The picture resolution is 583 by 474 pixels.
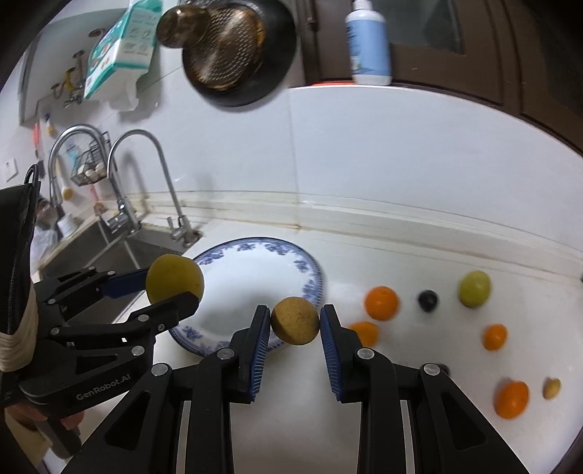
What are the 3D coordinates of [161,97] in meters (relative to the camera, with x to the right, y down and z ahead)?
(-0.300, -0.348, 0.354)

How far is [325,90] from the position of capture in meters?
0.263

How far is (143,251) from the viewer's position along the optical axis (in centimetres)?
44.5

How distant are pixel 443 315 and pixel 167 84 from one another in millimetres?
642

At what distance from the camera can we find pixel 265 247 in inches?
13.92

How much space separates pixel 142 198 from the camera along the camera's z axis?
585 mm

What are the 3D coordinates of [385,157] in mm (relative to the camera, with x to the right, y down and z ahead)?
(135, -138, 291)

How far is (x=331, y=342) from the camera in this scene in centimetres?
9.0

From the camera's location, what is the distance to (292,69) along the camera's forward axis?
0.269 meters

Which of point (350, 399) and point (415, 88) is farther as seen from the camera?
point (415, 88)

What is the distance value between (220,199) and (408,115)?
390 mm

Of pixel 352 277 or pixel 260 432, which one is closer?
pixel 260 432

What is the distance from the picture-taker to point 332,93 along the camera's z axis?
26.2cm

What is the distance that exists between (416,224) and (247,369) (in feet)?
1.101

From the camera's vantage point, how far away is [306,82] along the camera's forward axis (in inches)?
12.32

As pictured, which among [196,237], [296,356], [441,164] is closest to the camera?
[296,356]

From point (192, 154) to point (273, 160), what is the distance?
0.202 m

